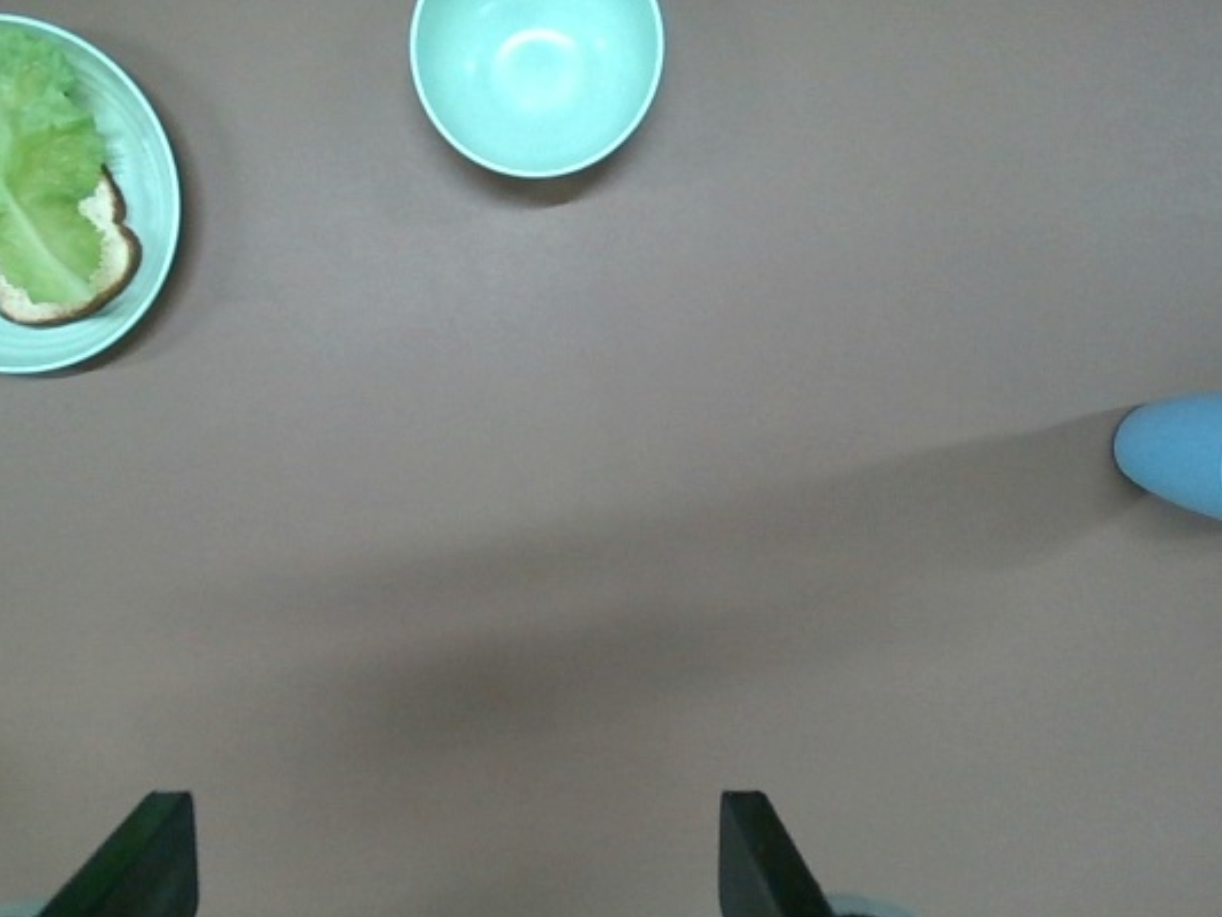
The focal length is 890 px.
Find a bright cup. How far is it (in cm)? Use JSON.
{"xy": [1179, 448], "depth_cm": 50.0}
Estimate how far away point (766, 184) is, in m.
0.534
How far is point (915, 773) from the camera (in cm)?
58.7
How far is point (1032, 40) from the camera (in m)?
0.524
